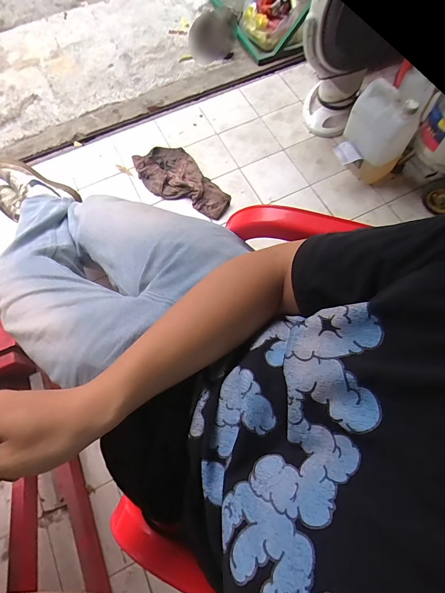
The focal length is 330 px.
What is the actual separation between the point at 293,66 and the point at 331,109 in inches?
14.10

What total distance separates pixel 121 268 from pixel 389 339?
0.45 metres

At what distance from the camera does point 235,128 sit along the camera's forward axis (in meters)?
1.39

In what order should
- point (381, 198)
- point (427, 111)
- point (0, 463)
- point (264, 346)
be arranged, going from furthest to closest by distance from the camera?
point (381, 198) → point (427, 111) → point (264, 346) → point (0, 463)

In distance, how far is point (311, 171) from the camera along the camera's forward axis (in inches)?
51.32

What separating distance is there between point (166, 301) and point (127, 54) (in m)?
1.85

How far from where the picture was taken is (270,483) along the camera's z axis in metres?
0.29

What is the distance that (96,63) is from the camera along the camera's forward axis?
5.555 feet

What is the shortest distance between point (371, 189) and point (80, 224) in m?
1.05

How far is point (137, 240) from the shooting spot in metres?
0.56

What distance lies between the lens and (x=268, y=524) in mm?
262

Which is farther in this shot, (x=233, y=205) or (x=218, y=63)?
(x=218, y=63)

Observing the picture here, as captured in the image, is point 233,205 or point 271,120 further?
point 271,120

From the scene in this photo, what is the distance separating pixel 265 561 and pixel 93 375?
12.07 inches

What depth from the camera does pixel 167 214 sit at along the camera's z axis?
587mm

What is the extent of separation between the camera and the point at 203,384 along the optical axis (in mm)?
365

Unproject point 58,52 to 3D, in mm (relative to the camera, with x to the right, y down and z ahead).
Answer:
(-878, -1306, 1781)

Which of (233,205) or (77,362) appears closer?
(77,362)

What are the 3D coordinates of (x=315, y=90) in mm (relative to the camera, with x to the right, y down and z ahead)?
(386, -852, 1373)

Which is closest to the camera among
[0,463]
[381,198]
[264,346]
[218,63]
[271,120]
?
[0,463]

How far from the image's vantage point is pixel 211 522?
1.054ft

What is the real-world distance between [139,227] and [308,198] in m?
0.90

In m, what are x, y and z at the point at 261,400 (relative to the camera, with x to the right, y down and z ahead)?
(0.038, 0.102, 0.325)
